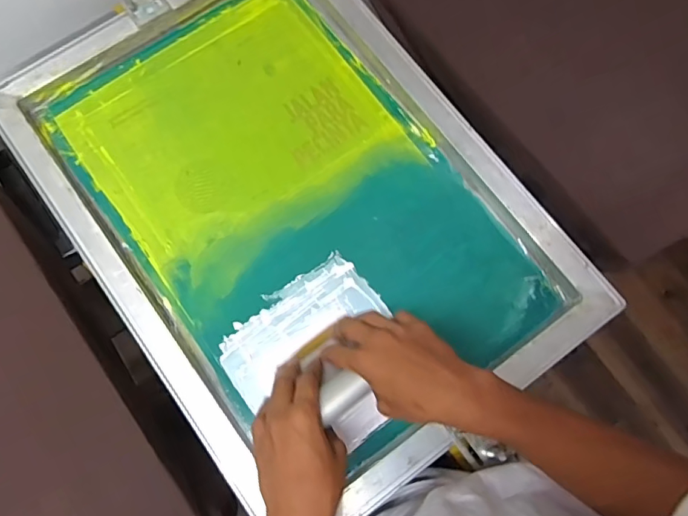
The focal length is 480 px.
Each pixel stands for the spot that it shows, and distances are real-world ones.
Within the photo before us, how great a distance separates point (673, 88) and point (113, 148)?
0.775m

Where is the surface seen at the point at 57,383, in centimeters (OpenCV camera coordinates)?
(-35.5, 15.6, 58.3)

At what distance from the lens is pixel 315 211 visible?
0.598 meters

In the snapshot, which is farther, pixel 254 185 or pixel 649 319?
pixel 649 319

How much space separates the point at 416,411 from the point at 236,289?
279 mm

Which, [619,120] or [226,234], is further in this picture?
[619,120]

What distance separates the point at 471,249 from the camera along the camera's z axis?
58.6 centimetres

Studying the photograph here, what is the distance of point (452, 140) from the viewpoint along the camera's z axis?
23.86 inches

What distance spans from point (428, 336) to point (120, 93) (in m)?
0.512

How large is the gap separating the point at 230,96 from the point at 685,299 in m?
1.486

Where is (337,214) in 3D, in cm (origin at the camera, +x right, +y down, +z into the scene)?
(-0.9, -5.2, 59.7)

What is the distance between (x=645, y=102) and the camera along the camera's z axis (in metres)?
0.747

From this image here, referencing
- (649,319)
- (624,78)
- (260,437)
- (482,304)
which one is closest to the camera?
(260,437)

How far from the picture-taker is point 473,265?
581 mm

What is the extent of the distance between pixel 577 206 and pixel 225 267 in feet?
1.463

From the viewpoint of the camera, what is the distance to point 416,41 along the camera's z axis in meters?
0.699

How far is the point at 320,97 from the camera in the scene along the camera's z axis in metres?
0.648

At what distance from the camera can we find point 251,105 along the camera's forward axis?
64.1 cm

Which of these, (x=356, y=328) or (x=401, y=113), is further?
(x=401, y=113)

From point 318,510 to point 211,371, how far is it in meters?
0.235

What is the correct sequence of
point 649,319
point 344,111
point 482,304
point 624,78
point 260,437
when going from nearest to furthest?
point 260,437 < point 482,304 < point 344,111 < point 624,78 < point 649,319

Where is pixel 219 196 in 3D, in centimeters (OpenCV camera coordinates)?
(-15.3, -7.4, 60.0)

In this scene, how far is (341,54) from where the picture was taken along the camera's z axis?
2.181 ft
